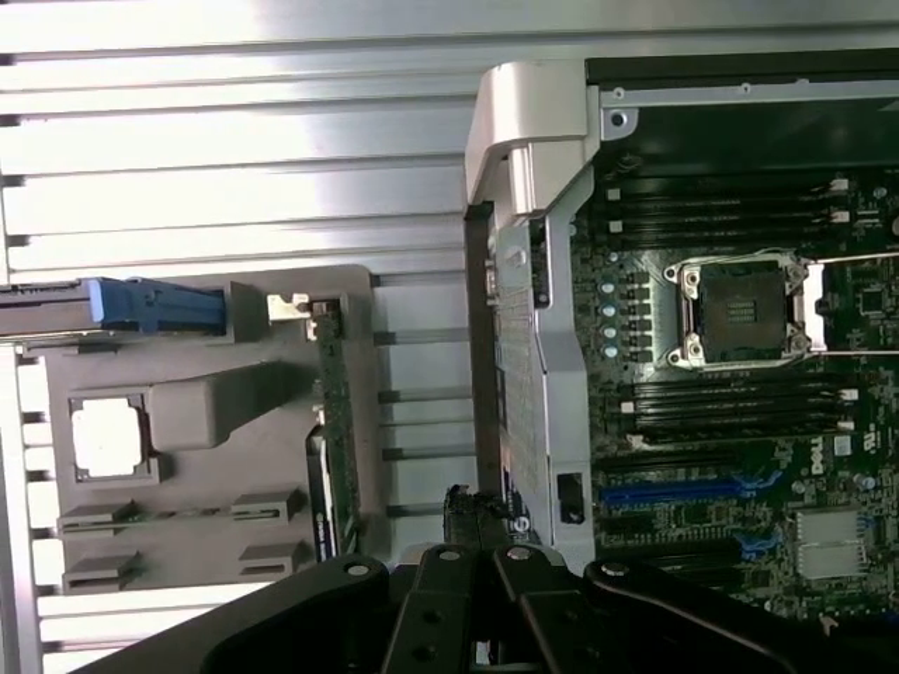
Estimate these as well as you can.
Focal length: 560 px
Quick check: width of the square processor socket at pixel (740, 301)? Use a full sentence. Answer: Side to side, the width of the square processor socket at pixel (740, 301) is about 8.1 cm.
